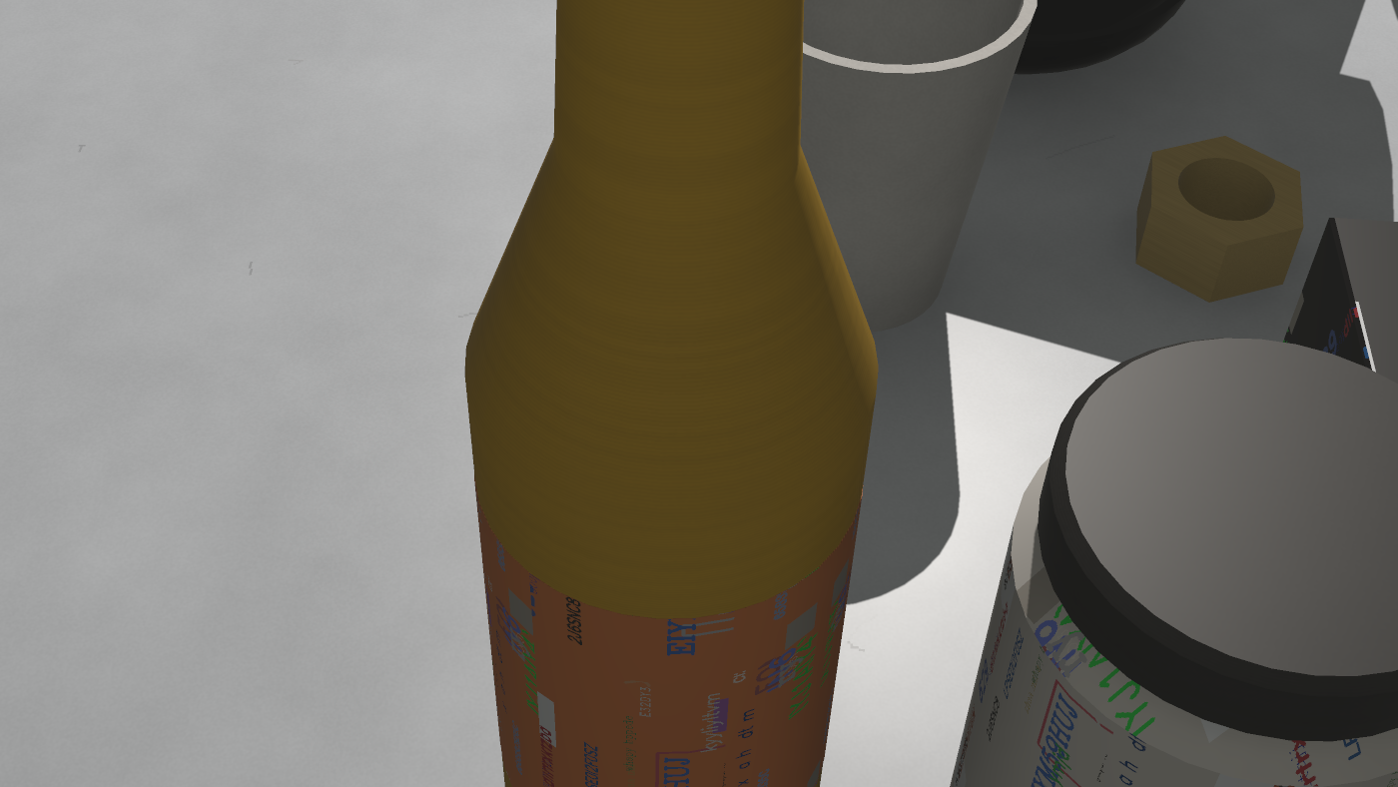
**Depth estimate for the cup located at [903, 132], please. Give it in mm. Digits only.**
408

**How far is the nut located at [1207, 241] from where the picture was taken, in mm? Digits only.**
465

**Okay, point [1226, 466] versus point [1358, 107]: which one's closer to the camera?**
point [1226, 466]

